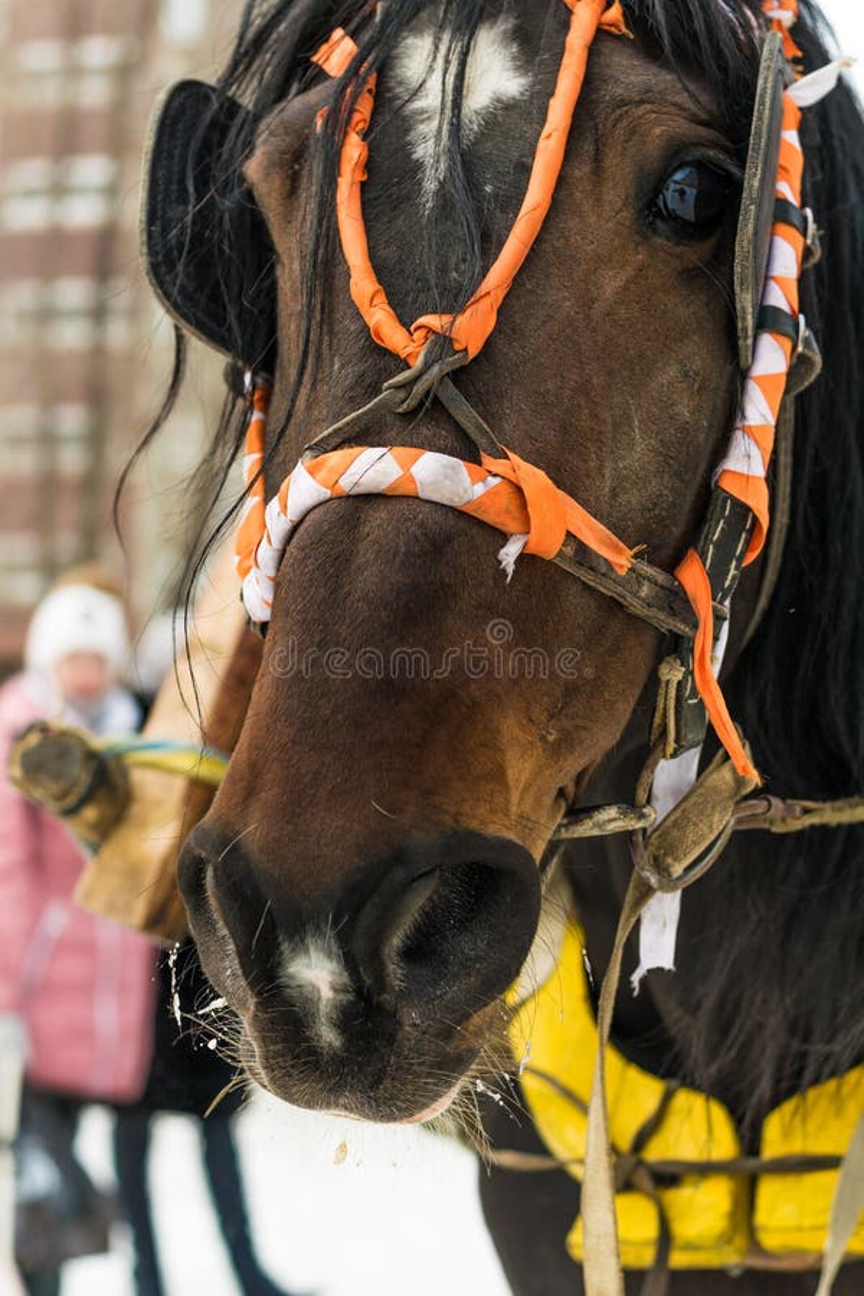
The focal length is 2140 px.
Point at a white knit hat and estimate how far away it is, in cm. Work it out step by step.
Location: (78, 628)
Edges: (28, 632), (126, 625)
Span in pixels = sqrt((126 - 28)**2 + (632 - 625)**2) = 98 px
Real span ~ 20.0 cm
Depth = focal length * real span / span in pixels = 2140 * 20.0 / 98 = 436.7 cm
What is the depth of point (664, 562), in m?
1.929
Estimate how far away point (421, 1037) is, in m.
1.702
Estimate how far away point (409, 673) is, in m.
1.717
